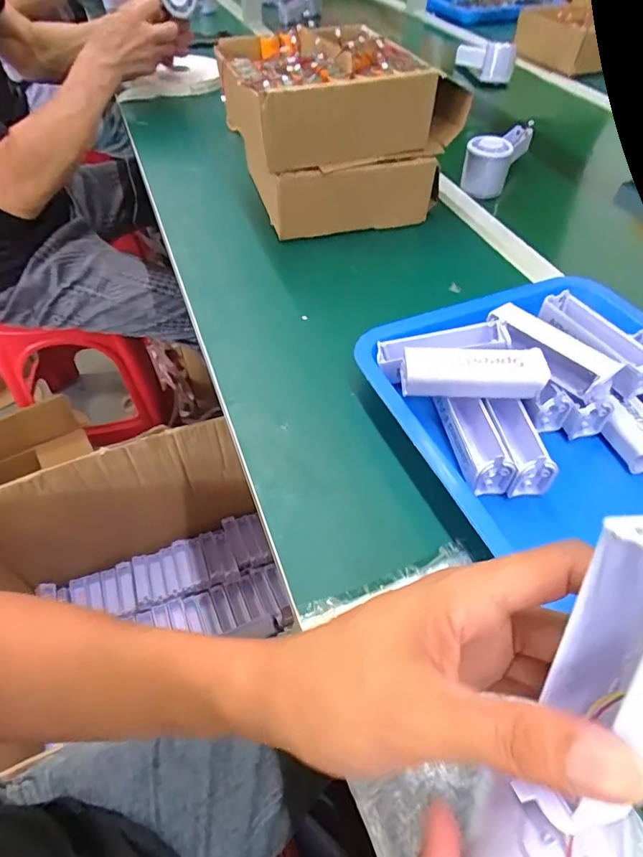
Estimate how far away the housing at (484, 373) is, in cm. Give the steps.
Opposite edges: (400, 372), (550, 374)
Real size: about 11.2 cm
Apparent size = sqrt((550 - 400)^2 + (374 - 372)^2) = 150 px
Focal length: about 500 px
Distance from the camera = focal length * real size / apparent size = 500 * 11.2 / 150 = 37.3 cm
